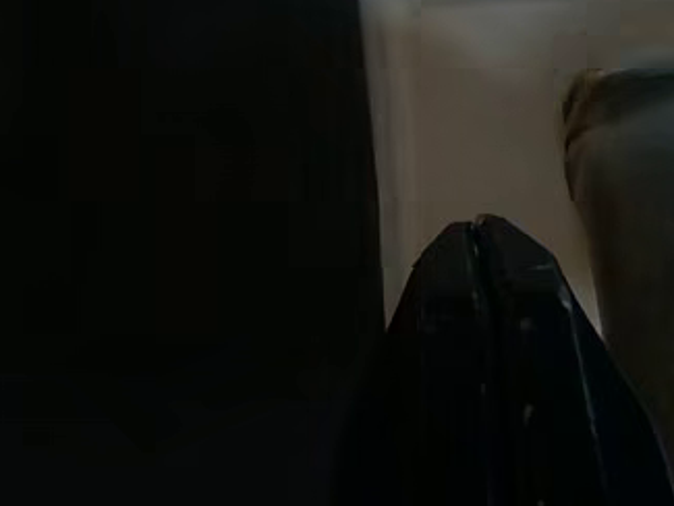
Q: What's the camera's distance to the surface at column 430, row 332? Tell me briefly.
A: The depth is 8.3 centimetres.
Q: Is the surface at column 455, row 347 nearer than 20 centimetres to the camera or not? Answer yes or no.
A: Yes.
Q: The surface at column 353, row 152 vs the surface at column 623, row 380, which is nearer the lens? Tell me briefly.
A: That would be the surface at column 623, row 380.
Q: Let me know the depth of the surface at column 376, row 119. Tell me briefly.
A: About 66.1 centimetres.
Q: Tell me if the surface at column 544, row 40 is nearer to the camera than 100 centimetres. Answer yes or no.
A: Yes.
Q: Checking: how far is the surface at column 612, row 376 from my camera right now? Tell me briefly.
A: Around 7.6 centimetres.
